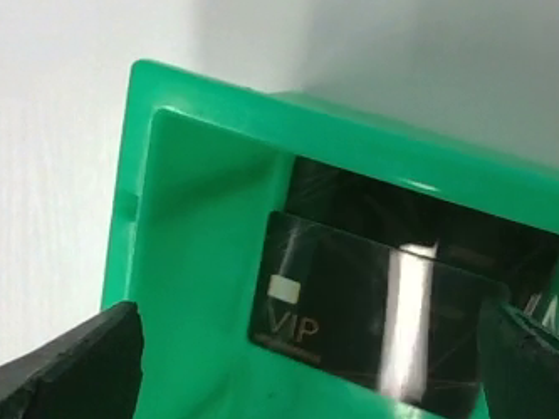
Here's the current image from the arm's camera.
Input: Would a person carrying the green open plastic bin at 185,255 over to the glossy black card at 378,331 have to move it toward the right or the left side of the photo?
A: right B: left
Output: A
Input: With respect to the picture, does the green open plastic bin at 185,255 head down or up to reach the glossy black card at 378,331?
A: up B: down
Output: B
